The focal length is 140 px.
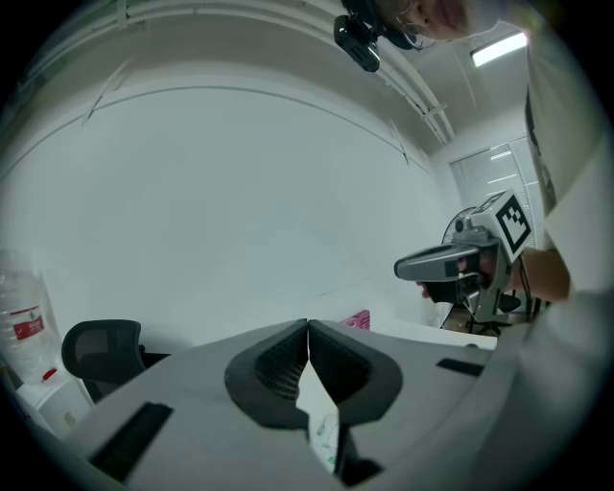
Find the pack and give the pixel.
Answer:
(324, 436)

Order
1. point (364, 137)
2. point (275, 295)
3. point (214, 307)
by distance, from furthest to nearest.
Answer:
point (364, 137) → point (275, 295) → point (214, 307)

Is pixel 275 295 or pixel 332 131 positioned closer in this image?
pixel 275 295

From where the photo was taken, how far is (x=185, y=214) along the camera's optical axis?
1.305 feet

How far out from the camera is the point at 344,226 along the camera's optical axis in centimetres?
69.0

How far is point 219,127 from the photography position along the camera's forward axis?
0.458 metres

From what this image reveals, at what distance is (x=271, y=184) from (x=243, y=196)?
0.122m

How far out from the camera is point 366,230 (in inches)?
29.94

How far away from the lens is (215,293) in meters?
0.421

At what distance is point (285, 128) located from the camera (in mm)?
599

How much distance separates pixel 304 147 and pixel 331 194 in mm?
275

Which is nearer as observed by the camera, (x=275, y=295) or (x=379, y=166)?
(x=275, y=295)

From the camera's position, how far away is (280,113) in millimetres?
596

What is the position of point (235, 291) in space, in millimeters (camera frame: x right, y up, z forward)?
(-239, -152, 451)

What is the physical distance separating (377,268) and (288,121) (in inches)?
36.98

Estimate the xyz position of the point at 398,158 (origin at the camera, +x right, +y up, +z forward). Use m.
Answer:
(0.869, 0.827, 1.104)

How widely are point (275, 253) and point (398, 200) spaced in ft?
3.298

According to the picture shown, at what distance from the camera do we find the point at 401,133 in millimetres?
1321
